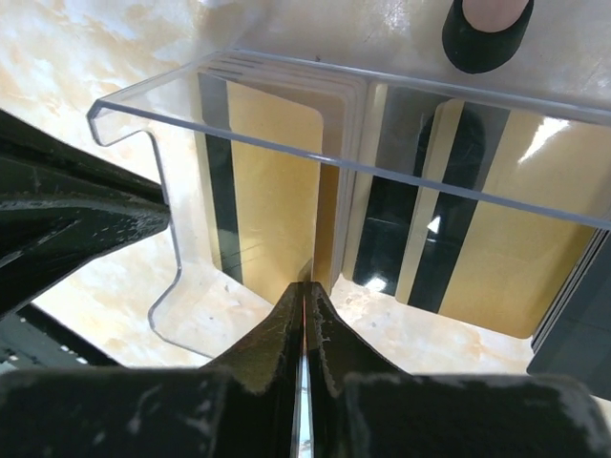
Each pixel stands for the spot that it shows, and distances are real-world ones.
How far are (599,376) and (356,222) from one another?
3.88 inches

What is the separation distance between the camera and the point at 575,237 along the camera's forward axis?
12.7cm

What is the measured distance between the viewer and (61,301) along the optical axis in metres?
0.32

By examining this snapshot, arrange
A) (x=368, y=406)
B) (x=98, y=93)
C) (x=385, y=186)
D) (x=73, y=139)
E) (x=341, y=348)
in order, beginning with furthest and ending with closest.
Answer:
1. (x=73, y=139)
2. (x=98, y=93)
3. (x=385, y=186)
4. (x=341, y=348)
5. (x=368, y=406)

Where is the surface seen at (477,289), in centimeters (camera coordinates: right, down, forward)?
(6.5, 2.3, 15.3)

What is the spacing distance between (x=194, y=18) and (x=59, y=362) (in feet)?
1.23

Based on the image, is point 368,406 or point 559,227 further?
point 559,227

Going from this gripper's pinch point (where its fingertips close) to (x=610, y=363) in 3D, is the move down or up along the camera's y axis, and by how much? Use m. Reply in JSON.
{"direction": "down", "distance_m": 0.022}

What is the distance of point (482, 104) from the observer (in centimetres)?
11.8

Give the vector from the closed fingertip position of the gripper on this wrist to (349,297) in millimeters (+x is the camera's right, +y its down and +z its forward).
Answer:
(22, 11, 49)

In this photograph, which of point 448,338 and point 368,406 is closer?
point 368,406

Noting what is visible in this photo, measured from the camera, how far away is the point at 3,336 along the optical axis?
1.333ft

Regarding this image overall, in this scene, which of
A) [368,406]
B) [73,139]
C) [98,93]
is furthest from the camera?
[73,139]

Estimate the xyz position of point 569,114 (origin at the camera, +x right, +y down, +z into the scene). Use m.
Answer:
(0.076, -0.033, 0.117)

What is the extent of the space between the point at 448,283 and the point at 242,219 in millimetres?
82

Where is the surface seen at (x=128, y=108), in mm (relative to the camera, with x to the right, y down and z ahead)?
(-44, -30, 103)

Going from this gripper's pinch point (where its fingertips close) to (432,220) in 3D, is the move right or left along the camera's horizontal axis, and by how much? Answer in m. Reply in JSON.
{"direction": "right", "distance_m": 0.045}

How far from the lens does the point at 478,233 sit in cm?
14.0

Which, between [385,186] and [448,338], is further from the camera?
[448,338]

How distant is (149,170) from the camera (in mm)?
201

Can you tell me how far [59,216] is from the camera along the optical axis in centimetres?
11.1

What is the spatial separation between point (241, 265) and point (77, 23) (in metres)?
0.12

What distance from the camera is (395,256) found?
0.16 meters

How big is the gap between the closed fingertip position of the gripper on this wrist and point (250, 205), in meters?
0.04

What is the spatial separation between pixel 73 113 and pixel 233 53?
100 mm

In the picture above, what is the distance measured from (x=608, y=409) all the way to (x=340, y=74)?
0.605ft

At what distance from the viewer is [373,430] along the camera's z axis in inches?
1.18
